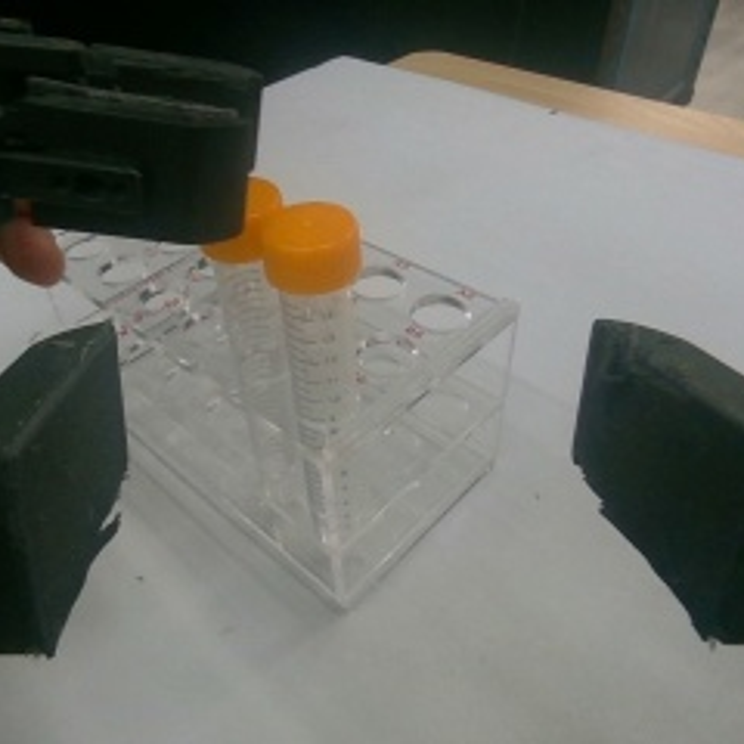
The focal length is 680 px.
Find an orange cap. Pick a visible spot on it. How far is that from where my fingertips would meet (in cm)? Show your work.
Where the fingertips would meet: pixel (356, 411), depth ~ 11.2 cm
Orange cap: pixel (311, 230), depth ~ 13.8 cm
Forward = object depth - fingertip depth = 13.8 - 11.2 = 2.6 cm
Right of the fingertips ~ -0.7 cm
Down from the fingertips ~ -3.5 cm
Straight-line distance = sqrt(forward**2 + right**2 + down**2) = sqrt(2.6**2 + (-0.7)**2 + (-3.5)**2) = 4.4 cm
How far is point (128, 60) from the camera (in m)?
0.148
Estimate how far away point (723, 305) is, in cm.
29.5
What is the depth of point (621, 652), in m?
0.189
